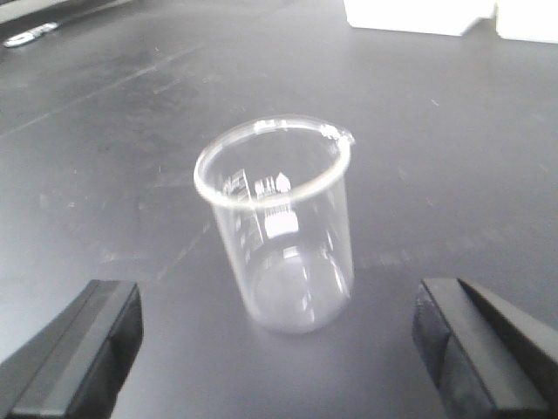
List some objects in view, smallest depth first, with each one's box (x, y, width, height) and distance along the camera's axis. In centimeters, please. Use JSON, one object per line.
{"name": "clear glass beaker", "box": [194, 115, 160, 218], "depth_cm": 21.1}
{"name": "white box", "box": [496, 0, 62, 43], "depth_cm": 35.8}
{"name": "silver metal object", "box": [3, 22, 56, 26], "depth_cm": 67.1}

